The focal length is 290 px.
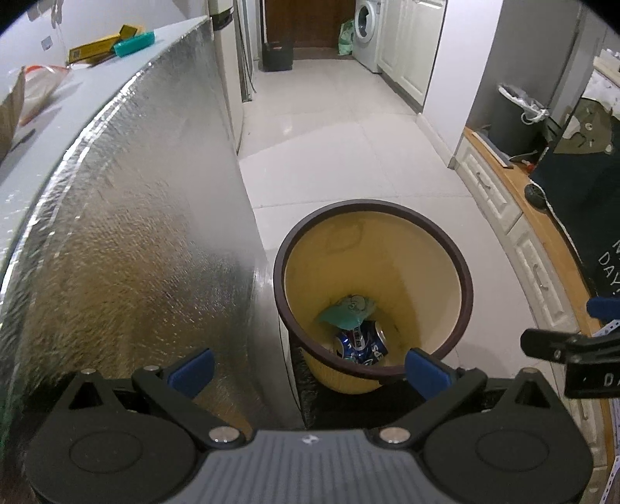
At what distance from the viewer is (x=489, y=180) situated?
100.2 centimetres

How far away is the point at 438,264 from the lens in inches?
15.31

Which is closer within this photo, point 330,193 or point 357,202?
point 357,202

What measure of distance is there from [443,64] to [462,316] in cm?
146.6

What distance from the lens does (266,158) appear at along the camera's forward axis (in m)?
1.254

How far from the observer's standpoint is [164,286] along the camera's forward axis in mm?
180

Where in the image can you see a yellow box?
[101,44]

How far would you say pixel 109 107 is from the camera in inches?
4.23

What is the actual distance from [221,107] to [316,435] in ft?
1.473

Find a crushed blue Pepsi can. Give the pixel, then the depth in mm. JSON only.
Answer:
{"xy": [360, 344], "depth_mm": 519}

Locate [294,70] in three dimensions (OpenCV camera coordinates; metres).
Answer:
(-0.126, -1.767, 1.935)

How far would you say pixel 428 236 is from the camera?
1.272ft

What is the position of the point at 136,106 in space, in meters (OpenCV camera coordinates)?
(-0.108, -0.111, 0.132)

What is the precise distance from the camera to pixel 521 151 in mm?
904

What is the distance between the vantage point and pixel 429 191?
3.844 ft

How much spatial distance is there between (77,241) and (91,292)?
0.023 meters

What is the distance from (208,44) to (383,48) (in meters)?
2.115

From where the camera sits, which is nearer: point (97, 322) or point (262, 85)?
point (97, 322)

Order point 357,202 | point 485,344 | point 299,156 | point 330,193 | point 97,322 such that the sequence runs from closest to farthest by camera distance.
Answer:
point 97,322, point 357,202, point 485,344, point 330,193, point 299,156

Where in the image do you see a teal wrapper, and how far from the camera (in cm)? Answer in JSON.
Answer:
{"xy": [346, 310], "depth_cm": 53.8}
